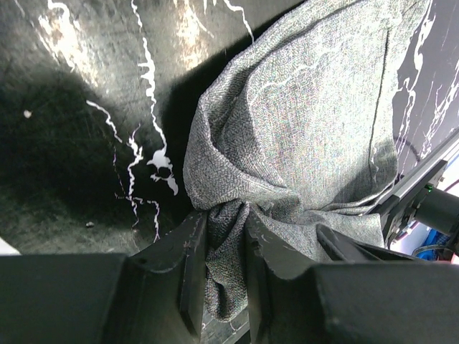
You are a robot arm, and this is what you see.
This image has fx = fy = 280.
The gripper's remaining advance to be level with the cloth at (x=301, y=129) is 5.6 centimetres.
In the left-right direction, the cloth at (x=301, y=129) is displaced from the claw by 4.7 centimetres to the right.
